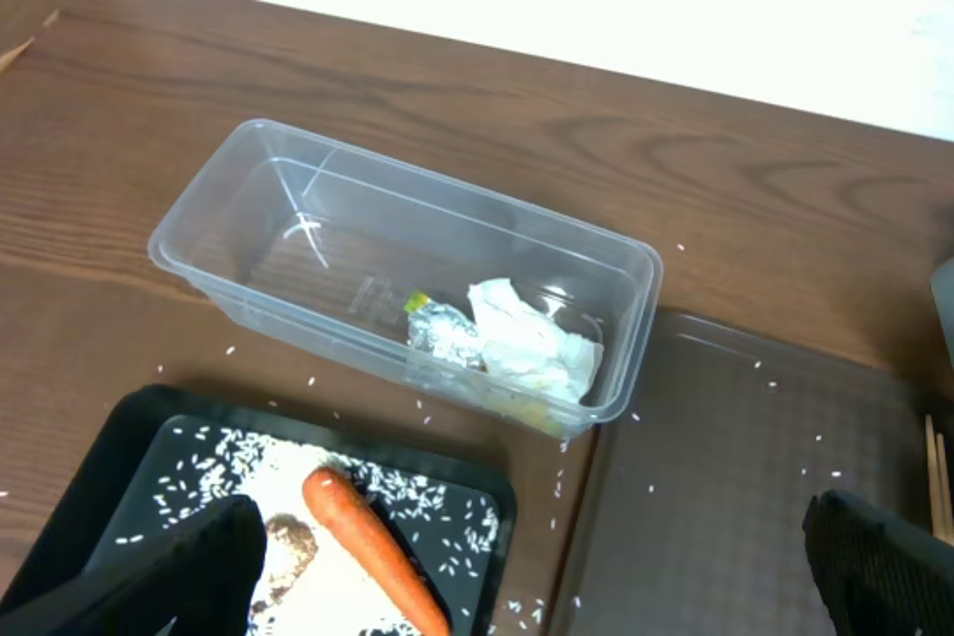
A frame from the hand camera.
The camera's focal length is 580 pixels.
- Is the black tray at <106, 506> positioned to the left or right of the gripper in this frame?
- Left.
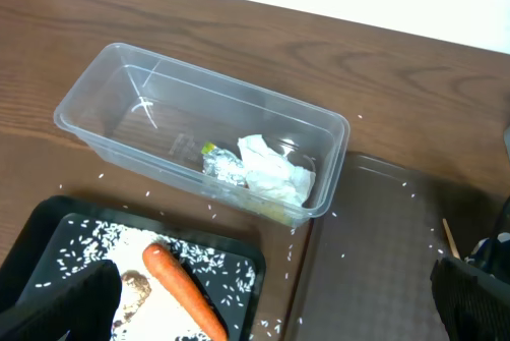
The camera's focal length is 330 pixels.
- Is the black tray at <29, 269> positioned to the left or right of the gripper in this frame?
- Left.
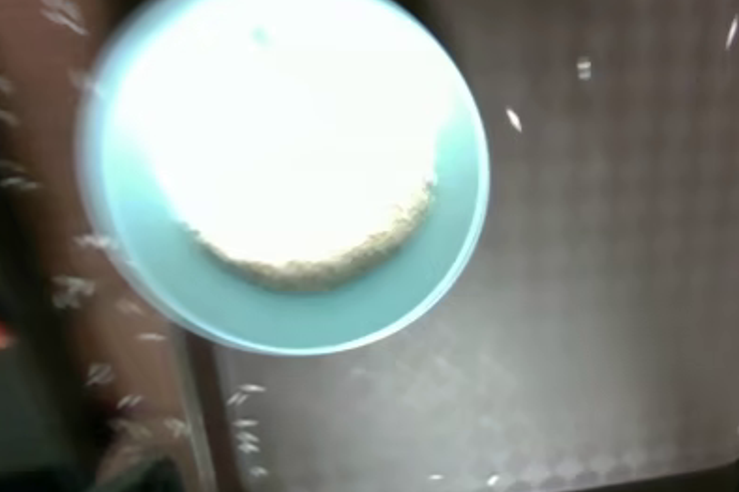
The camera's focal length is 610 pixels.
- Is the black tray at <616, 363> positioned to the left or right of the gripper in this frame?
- Right.
